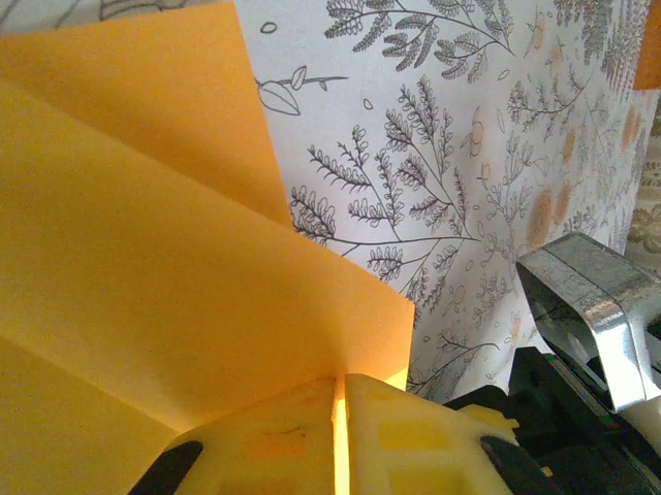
- Could you estimate how far the spot at pixel (590, 166) is from the camera? Reply in plain English.
- Somewhere near 29.9 cm.
- Next: depth of the spot at pixel (571, 326) minus depth of the spot at pixel (213, 383). Reply in plain English.
- That's about 4.5 cm.
- Which one is deeper in the image, the spot at pixel (425, 223) or the paper at (177, 268)? Reply in plain English.
- That's the spot at pixel (425, 223).
- the depth at the spot at pixel (513, 249)? Reply in plain English.
- It's about 21.7 cm away.
- Is the spot at pixel (548, 434) less than 30 cm out from the lens?
- Yes.
